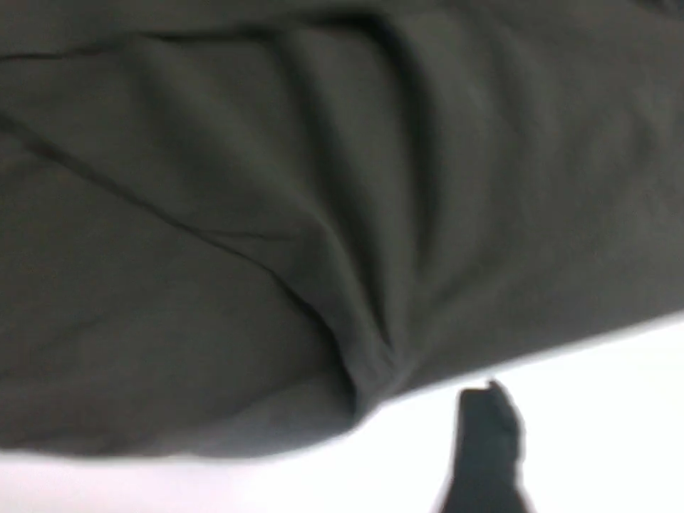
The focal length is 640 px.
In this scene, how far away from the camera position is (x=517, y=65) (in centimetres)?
30.5

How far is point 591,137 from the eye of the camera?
0.297 m

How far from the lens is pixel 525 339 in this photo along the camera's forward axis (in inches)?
10.91

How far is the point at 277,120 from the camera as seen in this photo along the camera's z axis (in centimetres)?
30.0

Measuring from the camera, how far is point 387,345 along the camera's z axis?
0.276 meters

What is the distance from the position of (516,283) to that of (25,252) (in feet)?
0.704

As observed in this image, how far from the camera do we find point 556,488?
0.266 metres

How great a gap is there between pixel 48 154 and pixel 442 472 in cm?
22.3

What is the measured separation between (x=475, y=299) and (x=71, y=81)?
209 millimetres

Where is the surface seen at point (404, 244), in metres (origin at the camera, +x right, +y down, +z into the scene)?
(0.028, -0.005, 0.286)

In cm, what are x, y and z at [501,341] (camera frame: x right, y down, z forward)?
(6.9, 3.7, 27.7)

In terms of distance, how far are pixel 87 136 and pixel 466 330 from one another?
19.1cm

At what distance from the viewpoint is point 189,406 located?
0.894 feet

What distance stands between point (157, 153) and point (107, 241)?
45mm

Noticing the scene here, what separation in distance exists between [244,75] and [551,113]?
144mm

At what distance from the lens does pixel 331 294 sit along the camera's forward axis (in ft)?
0.924

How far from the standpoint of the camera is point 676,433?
269mm

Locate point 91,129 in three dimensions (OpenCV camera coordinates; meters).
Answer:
(-0.113, -0.058, 0.301)
